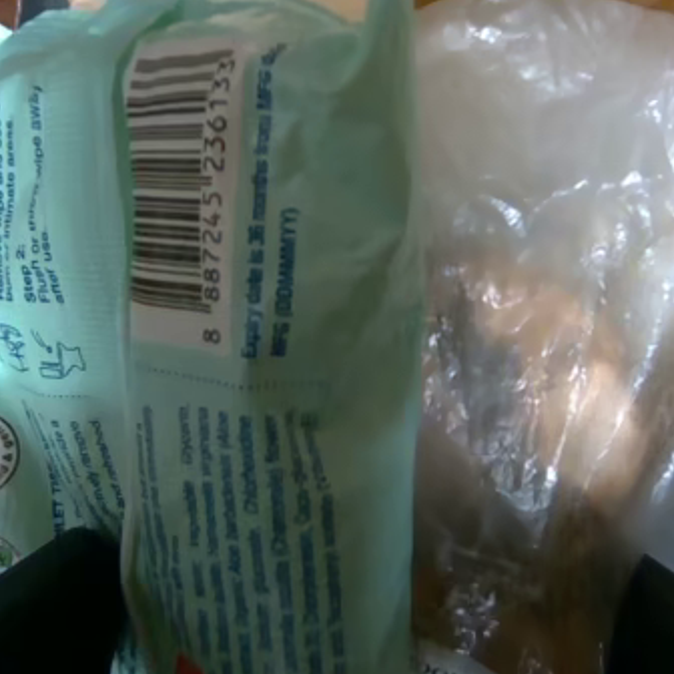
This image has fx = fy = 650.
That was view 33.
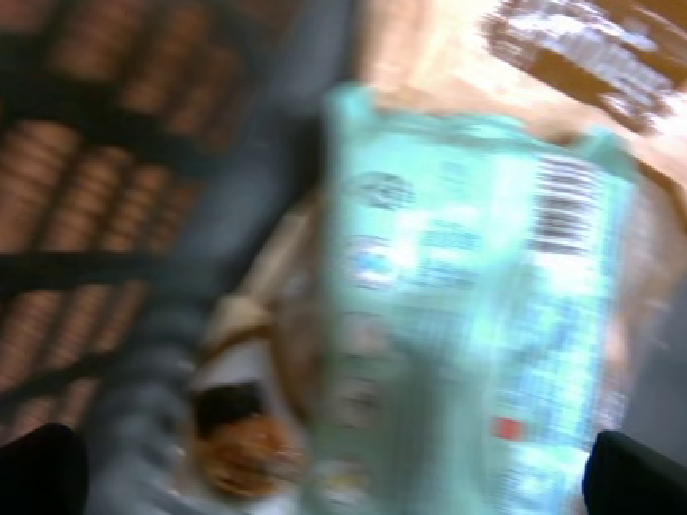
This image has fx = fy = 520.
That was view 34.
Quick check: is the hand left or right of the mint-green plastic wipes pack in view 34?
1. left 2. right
1
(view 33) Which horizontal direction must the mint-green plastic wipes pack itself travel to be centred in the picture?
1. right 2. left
1
